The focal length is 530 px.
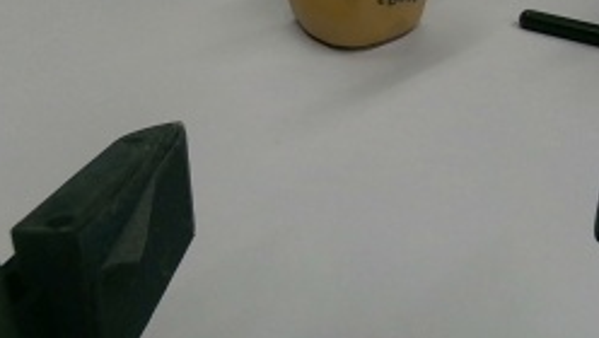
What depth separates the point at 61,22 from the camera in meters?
0.315

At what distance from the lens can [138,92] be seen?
10.41 inches

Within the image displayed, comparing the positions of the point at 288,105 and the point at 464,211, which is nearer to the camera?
the point at 464,211

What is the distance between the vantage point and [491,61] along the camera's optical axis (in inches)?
11.62

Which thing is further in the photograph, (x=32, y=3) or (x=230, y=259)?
(x=32, y=3)

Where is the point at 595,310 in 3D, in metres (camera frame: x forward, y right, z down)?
(0.177, 0.103, 0.049)

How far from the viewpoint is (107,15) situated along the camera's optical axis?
322 mm

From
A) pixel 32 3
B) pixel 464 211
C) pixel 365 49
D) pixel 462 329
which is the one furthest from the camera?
pixel 32 3

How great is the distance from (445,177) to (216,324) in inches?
4.42

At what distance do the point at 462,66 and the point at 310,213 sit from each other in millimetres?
144

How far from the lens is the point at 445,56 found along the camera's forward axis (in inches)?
11.74

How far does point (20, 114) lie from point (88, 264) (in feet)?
0.695

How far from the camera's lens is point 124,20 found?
31.9 centimetres

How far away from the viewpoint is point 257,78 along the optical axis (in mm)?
277

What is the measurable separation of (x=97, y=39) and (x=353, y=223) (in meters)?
0.190

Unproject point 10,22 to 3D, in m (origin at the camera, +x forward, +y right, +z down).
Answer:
(0.313, -0.167, -0.085)

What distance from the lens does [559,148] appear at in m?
0.240

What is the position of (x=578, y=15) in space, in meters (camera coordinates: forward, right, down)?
(0.342, 0.194, -0.106)

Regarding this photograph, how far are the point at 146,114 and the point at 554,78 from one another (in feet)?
0.722

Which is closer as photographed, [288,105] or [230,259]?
[230,259]

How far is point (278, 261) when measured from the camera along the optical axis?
0.191 m

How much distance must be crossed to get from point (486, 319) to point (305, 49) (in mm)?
183

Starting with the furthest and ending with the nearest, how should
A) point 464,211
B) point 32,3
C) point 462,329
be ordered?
1. point 32,3
2. point 464,211
3. point 462,329
